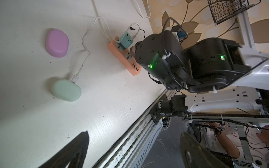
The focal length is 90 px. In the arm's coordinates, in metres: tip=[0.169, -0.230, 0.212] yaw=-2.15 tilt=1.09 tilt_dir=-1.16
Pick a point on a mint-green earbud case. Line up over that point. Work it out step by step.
Mint-green earbud case: at (66, 90)
Going straight down, the gripper lands at: (73, 128)
Offset right in the image: about -0.036 m
Offset up in the image: about 0.075 m
Image right, in the arm's axes = (cos(yaw), sin(yaw)) = (cos(-2.15), sin(-2.15)) = (-0.547, -0.837)
Image up, in the arm's axes = (-sin(yaw), cos(yaw)) = (0.837, -0.547)
Move = offset right * image right + offset up * image up = -0.036 * (-0.547, -0.837) + 0.075 * (0.837, -0.547) = (0.082, -0.011) m
Target = tip + move = (0.169, -0.230) + (0.082, -0.011) = (0.251, -0.241) m
Length of the move = sqrt(0.082^2 + (-0.011)^2) = 0.083 m
Lined up to begin with (within 0.02 m)? 0.083 >= 0.02, so no
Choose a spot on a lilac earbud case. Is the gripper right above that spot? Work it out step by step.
Lilac earbud case: at (57, 42)
Going straight down, the gripper lands at: (73, 128)
Offset right in the image: about -0.076 m
Offset up in the image: about 0.173 m
Image right, in the arm's axes = (cos(yaw), sin(yaw)) = (cos(-2.15), sin(-2.15)) = (-0.547, -0.837)
Image up, in the arm's axes = (-sin(yaw), cos(yaw)) = (0.837, -0.547)
Move = offset right * image right + offset up * image up = -0.076 * (-0.547, -0.837) + 0.173 * (0.837, -0.547) = (0.186, -0.031) m
Target = tip + move = (0.169, -0.230) + (0.186, -0.031) = (0.355, -0.261) m
Length of the move = sqrt(0.186^2 + (-0.031)^2) = 0.189 m
Lined up (within 0.02 m)? 0.189 >= 0.02, so no
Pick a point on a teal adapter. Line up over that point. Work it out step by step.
Teal adapter: at (123, 41)
Going straight down, the gripper lands at: (73, 128)
Offset right in the image: about 0.084 m
Offset up in the image: about 0.258 m
Image right, in the arm's axes = (cos(yaw), sin(yaw)) = (cos(-2.15), sin(-2.15)) = (-0.547, -0.837)
Image up, in the arm's axes = (-sin(yaw), cos(yaw)) = (0.837, -0.547)
Move = offset right * image right + offset up * image up = 0.084 * (-0.547, -0.837) + 0.258 * (0.837, -0.547) = (0.170, -0.211) m
Target = tip + move = (0.169, -0.230) + (0.170, -0.211) = (0.339, -0.441) m
Length of the move = sqrt(0.170^2 + (-0.211)^2) = 0.271 m
Lined up to begin with (within 0.02 m)? 0.271 >= 0.02, so no
